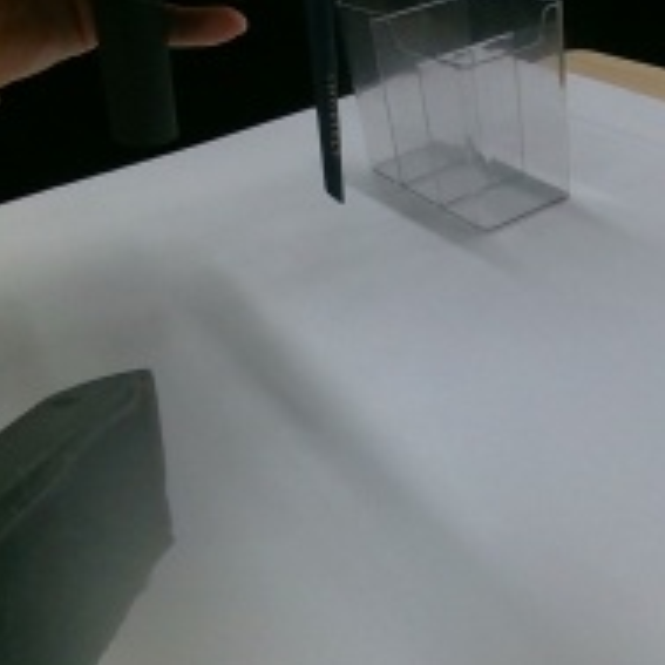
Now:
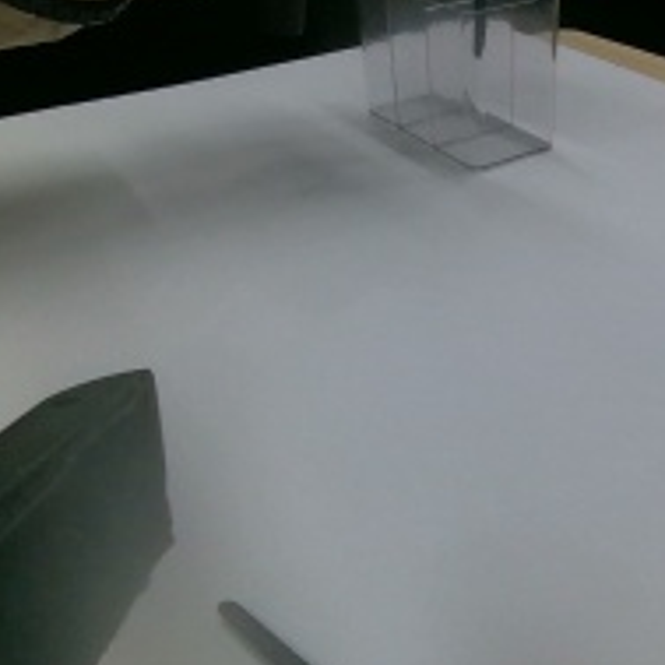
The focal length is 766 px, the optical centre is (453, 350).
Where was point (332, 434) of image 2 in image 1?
[340, 580]
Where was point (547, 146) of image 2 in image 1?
[563, 195]
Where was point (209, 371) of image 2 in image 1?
[203, 502]
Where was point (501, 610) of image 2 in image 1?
out of view
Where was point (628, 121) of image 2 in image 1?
[649, 155]
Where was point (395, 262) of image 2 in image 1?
[405, 349]
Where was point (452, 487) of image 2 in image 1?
[478, 645]
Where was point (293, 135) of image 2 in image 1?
[293, 201]
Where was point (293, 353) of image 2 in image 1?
[295, 474]
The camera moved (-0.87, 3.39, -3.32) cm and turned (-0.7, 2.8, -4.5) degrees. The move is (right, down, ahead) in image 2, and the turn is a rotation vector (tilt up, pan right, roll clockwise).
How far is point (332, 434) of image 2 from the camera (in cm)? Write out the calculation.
In image 1: (340, 580)
Lens distortion: small
With the camera's turn undone = (340, 580) rotated by (0.7, -2.8, 4.5) degrees = (284, 561)
Disparity in y = 561 - 434 = 127 px
Pixels from centre = 561 - 350 = 211 px
Depth = (focal length · move down - pixels from centre · move ahead) / disparity = (766 · 3.39 - 211 · (-3.32)) / 127 = (2596.74 - (-700.52)) / 127 = 3297.26 / 127 = 26.0 cm
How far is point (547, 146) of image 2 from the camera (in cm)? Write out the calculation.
In image 1: (563, 195)
Lens distortion: small
With the camera's turn undone = (563, 195) rotated by (0.7, -2.8, 4.5) degrees = (537, 194)
Disparity in y = 194 - 146 = 48 px
Pixels from centre = 194 - 350 = -156 px
Depth = (focal length · move down - pixels from centre · move ahead) / disparity = (766 · 3.39 - (-156) · (-3.32)) / 48 = (2596.74 - 517.92) / 48 = 2078.82 / 48 = 43.3 cm
